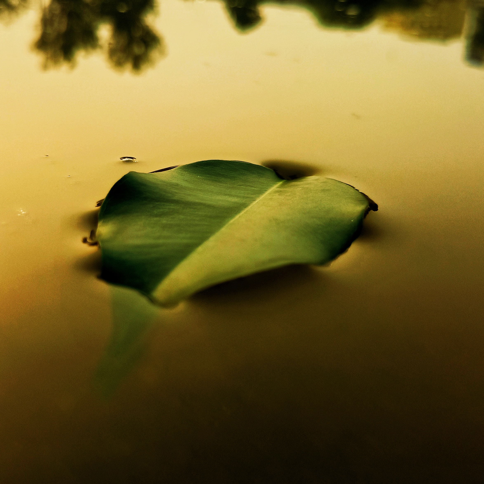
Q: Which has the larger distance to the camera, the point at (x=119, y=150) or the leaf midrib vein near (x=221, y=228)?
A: The point at (x=119, y=150).
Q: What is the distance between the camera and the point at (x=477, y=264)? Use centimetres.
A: 20.4 cm.
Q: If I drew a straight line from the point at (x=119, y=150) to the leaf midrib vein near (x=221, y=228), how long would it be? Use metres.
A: 0.080 m.
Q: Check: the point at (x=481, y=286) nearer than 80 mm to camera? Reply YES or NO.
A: NO.
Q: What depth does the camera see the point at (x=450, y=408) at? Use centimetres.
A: 16.4 cm.
